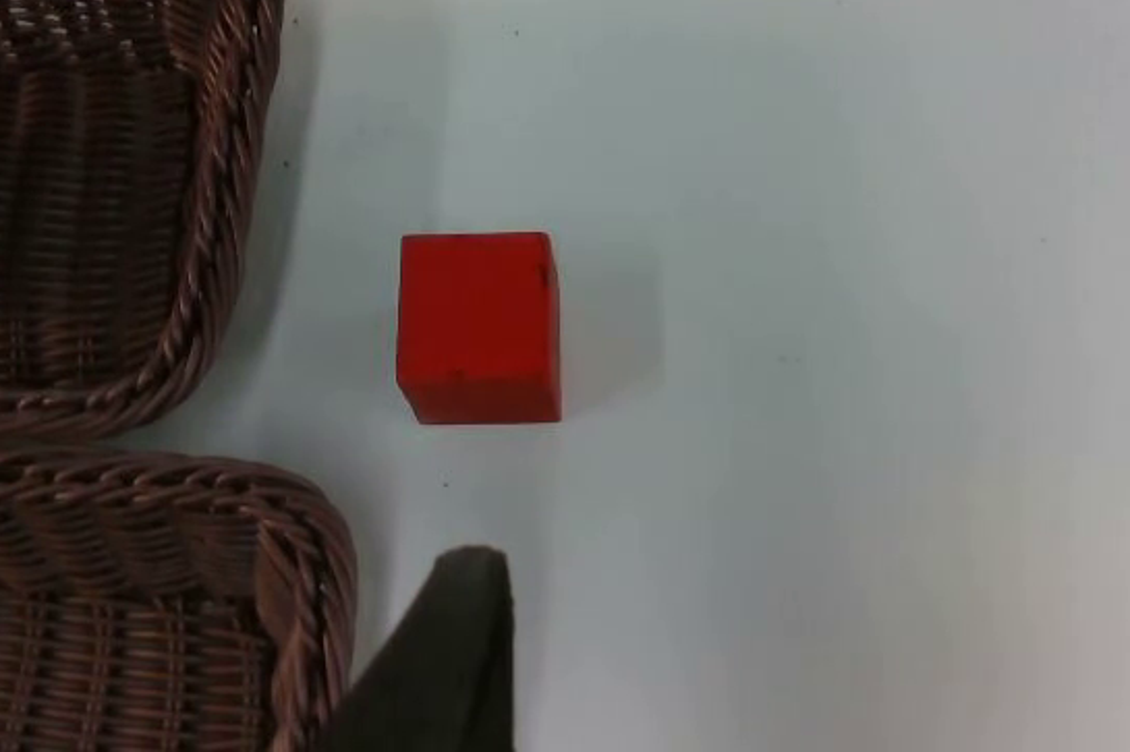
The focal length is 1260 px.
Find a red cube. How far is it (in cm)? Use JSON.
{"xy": [479, 328], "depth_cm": 39.0}
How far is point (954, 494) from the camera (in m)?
0.411
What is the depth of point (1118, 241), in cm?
44.4
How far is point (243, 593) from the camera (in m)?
0.390
